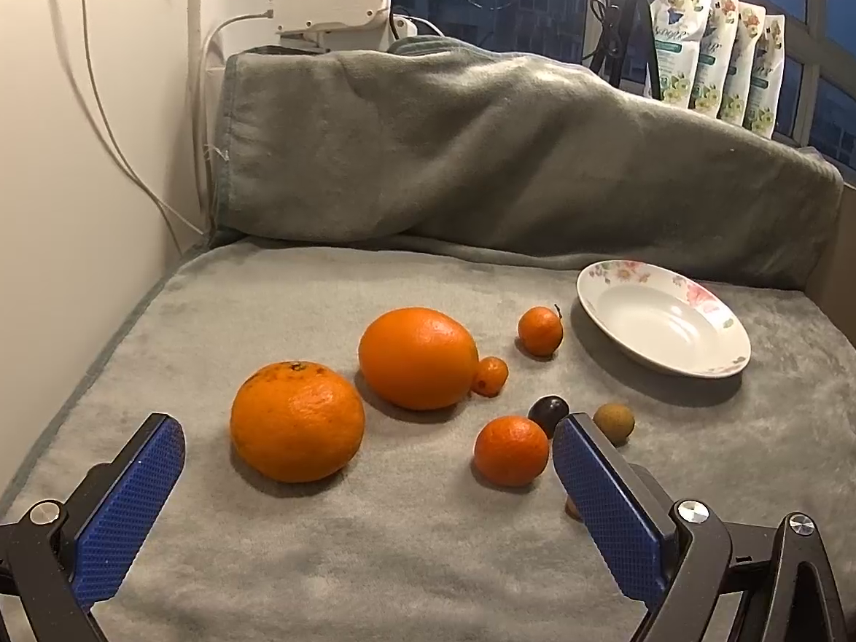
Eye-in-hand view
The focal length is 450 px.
Which way, rightward or leftward in the camera's view, must the big mandarin at (298, 417) be slid to knock into the dark fruit at (550, 410)?
Rightward
If I put my fingers on the right side of the dark fruit at (550, 410), from the camera's view, are they between the dark fruit at (550, 410) and the big mandarin at (298, 417)?
No
